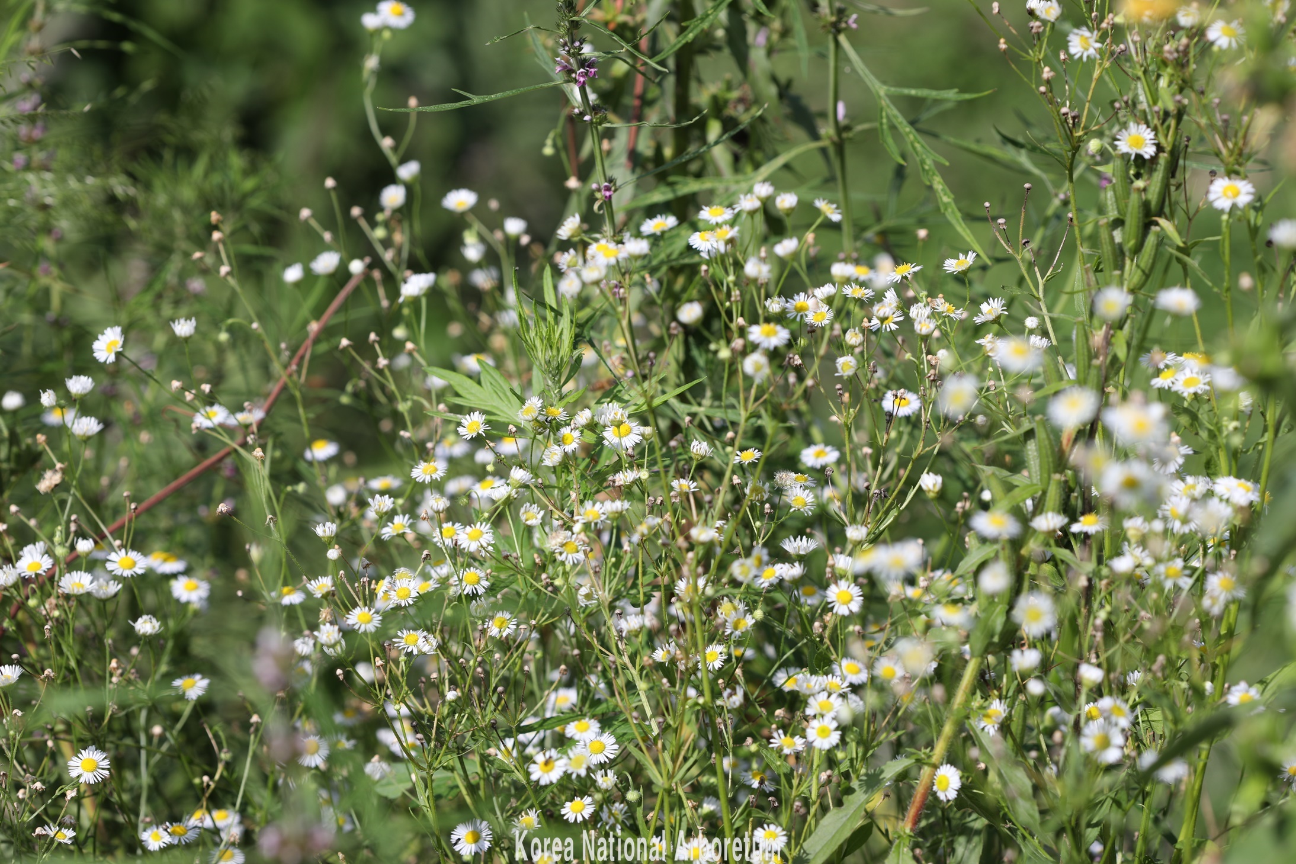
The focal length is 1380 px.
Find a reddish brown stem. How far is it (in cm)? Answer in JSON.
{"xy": [637, 111], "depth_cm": 65.8}
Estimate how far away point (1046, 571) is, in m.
0.486
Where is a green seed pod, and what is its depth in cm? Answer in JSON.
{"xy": [1164, 170], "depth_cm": 48.8}
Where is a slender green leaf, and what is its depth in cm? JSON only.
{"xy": [915, 147], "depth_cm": 58.3}
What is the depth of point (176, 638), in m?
0.662
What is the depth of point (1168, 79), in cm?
48.3
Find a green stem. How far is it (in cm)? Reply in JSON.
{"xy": [839, 147], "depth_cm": 64.0}
